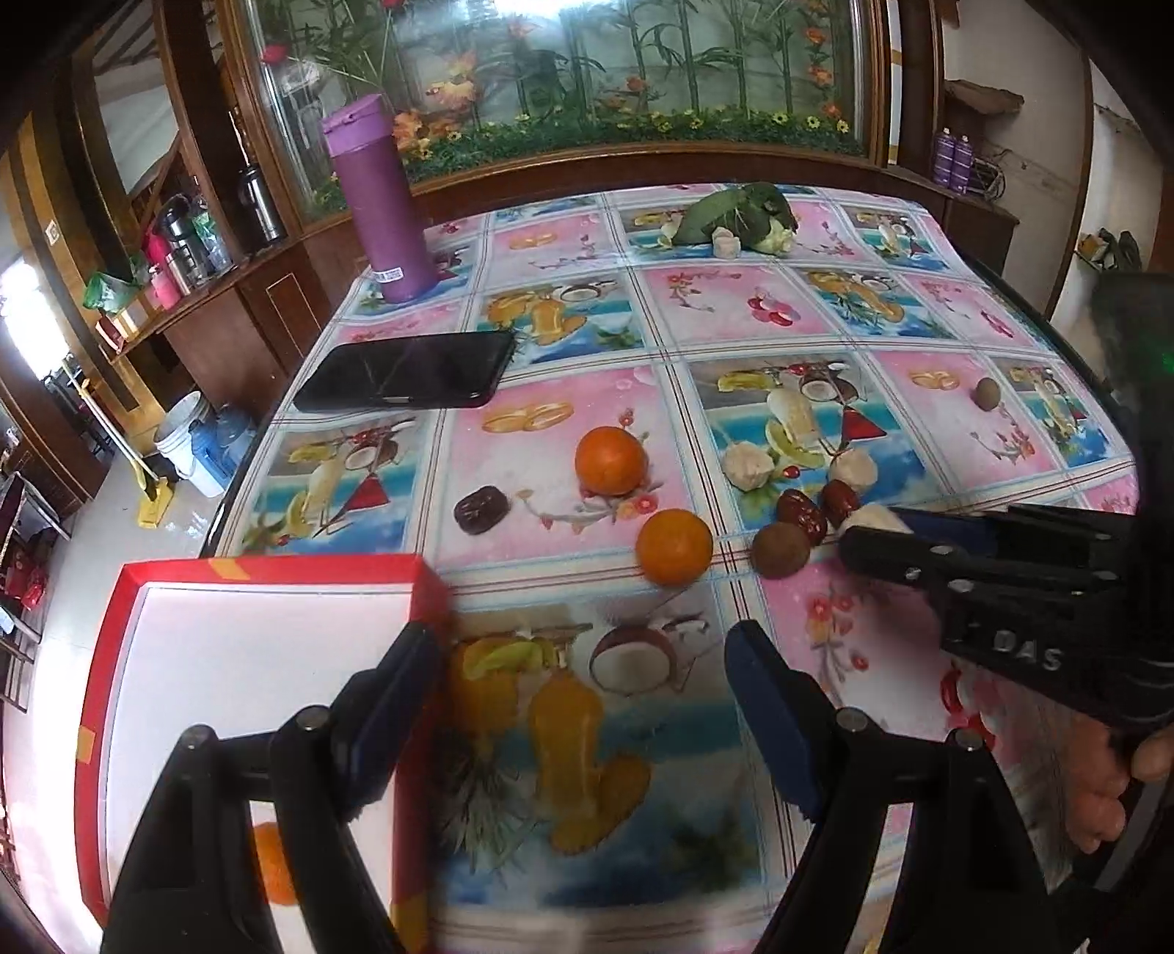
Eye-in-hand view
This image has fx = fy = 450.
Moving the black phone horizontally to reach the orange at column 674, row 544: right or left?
Right.
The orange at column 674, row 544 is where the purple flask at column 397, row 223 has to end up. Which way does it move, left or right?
Right.
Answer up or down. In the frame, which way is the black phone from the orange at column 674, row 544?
Up.
